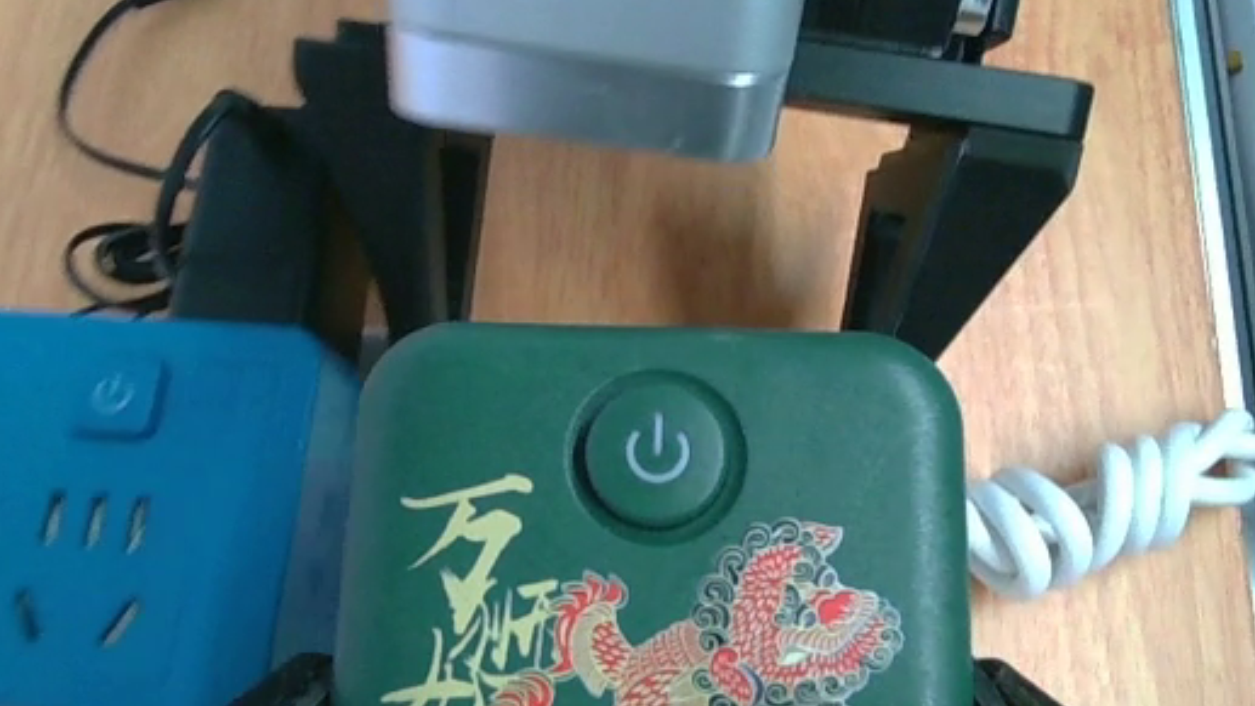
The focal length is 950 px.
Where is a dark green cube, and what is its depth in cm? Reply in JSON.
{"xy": [654, 695], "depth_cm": 7.9}
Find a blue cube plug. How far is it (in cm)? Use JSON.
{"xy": [120, 537], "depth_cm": 13.7}
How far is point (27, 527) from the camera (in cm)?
13.8
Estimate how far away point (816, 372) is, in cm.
8.6
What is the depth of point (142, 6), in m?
0.269
